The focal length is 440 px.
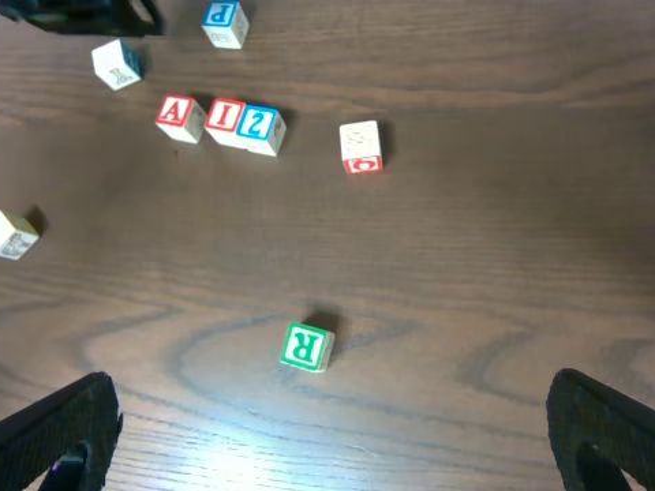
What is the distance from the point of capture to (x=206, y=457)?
33.8 centimetres

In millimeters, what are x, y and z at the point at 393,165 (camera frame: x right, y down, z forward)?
(55, -66, 367)

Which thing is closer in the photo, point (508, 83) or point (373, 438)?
point (373, 438)

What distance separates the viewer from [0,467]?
0.07 meters

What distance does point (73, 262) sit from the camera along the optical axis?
1.323ft

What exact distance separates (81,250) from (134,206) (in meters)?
0.06

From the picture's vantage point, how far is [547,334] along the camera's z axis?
0.31m

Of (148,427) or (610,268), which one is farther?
(148,427)

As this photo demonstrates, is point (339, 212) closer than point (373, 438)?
No

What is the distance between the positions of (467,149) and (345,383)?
8.22 inches

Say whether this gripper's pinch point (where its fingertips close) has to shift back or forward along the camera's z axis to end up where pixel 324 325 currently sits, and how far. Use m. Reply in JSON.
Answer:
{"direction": "forward", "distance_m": 0.250}

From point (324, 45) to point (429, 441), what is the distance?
346 mm

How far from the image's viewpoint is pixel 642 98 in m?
0.34

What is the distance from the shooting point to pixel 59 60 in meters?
0.47

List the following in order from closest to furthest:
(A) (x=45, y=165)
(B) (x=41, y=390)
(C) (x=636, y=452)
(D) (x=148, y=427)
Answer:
(C) (x=636, y=452)
(D) (x=148, y=427)
(B) (x=41, y=390)
(A) (x=45, y=165)

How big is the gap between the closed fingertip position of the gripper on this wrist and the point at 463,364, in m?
0.25

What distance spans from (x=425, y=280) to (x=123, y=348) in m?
0.26

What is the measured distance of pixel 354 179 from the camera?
371 mm

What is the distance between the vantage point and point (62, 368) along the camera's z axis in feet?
1.25

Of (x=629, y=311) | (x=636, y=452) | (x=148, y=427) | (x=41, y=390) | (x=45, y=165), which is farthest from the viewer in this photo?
(x=45, y=165)

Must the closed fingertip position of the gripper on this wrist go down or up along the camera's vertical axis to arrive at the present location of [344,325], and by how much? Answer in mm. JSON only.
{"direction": "down", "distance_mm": 27}

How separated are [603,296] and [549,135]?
0.426 feet

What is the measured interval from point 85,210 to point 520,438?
1.351ft

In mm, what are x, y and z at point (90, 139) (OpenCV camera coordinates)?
(-235, -105, 434)

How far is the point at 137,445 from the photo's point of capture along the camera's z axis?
35.1cm

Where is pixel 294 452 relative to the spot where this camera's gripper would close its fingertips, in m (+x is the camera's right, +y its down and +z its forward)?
(-0.024, 0.118, 0.231)

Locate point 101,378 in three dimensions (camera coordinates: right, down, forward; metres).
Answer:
(-0.048, 0.028, 0.093)
